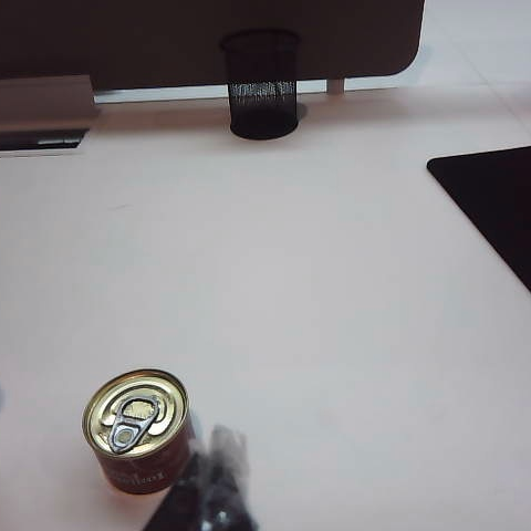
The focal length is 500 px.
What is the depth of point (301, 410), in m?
0.30
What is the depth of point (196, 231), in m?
0.46
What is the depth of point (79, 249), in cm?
44.5
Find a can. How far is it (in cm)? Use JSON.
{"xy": [136, 428], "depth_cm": 25.6}
